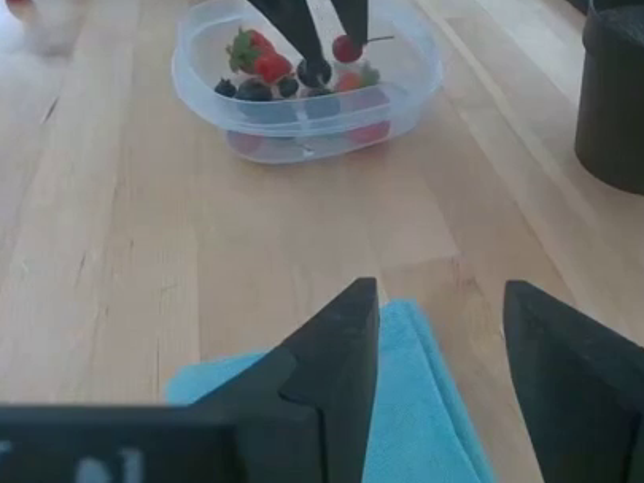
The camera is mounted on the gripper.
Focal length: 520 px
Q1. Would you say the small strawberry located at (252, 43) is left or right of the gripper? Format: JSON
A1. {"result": "left"}

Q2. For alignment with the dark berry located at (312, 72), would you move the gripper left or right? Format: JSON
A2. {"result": "left"}

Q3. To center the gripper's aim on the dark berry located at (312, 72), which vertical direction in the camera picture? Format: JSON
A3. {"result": "up"}

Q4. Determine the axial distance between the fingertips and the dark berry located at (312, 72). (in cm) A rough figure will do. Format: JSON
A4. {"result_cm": 28}

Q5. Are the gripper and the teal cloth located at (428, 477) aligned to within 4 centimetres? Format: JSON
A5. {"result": false}

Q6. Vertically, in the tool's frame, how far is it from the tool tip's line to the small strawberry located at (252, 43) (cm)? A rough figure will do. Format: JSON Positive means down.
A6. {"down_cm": -5}

